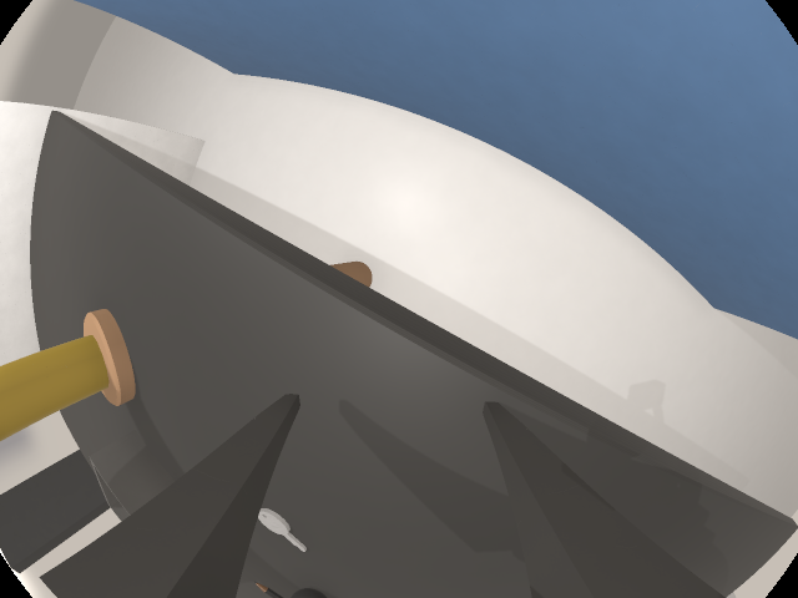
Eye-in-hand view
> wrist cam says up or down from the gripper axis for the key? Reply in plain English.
Head down to aim at the key.
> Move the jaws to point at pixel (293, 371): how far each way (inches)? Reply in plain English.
1.7 inches left and 0.1 inches up to line up with pixel (293, 371).
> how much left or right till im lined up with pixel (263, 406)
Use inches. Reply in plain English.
Probably 2.6 inches left.
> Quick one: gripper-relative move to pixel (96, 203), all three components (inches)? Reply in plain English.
11.0 inches left, 4.3 inches up and 3.5 inches forward to get there.
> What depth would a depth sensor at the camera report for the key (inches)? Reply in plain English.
Roughly 5.9 inches.
